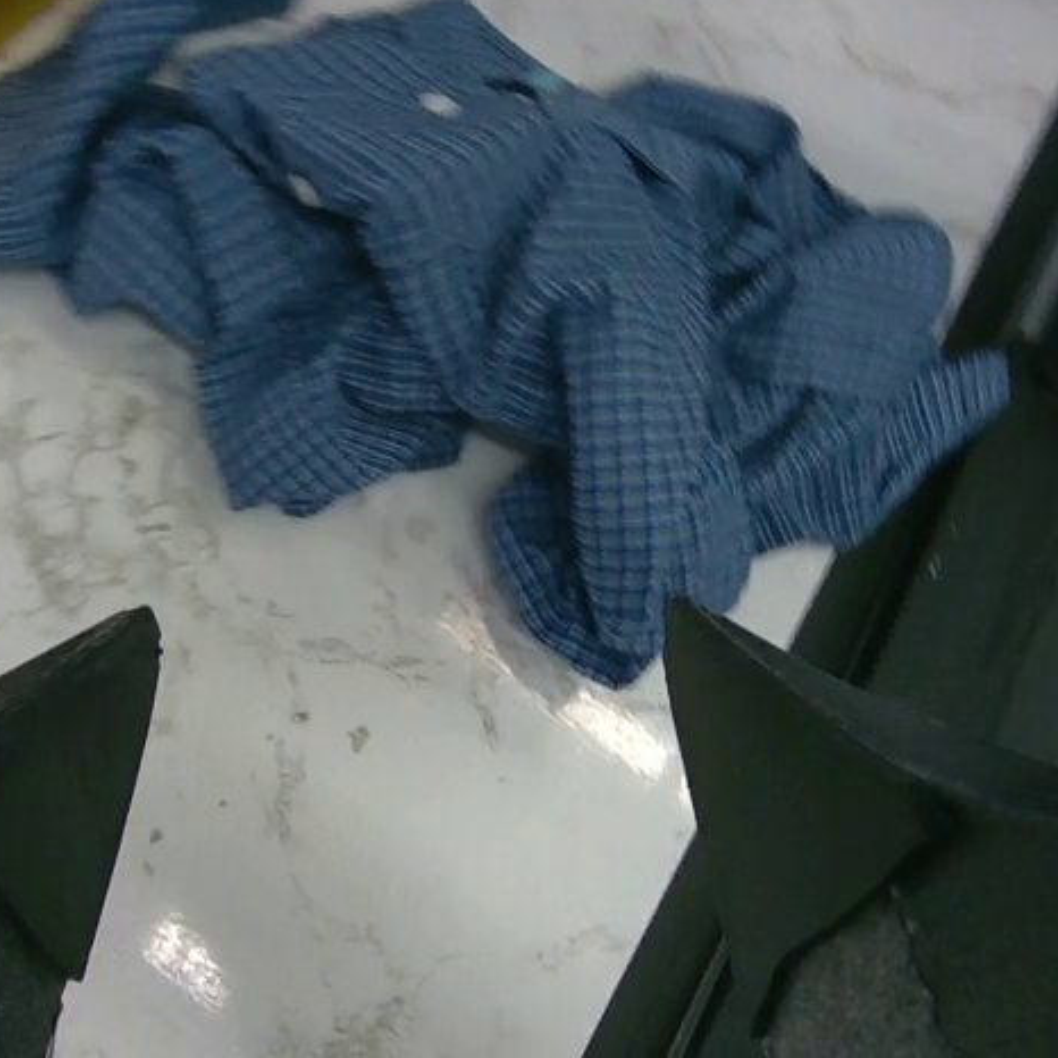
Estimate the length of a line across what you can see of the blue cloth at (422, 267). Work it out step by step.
Real size ≈ 45.4 cm
Edges: (18, 73), (900, 497)
Size in pixels = sqrt((900 - 18)^2 + (497 - 73)^2) = 979 px
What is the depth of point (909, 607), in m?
0.42
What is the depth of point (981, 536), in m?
0.43
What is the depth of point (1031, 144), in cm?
52.3
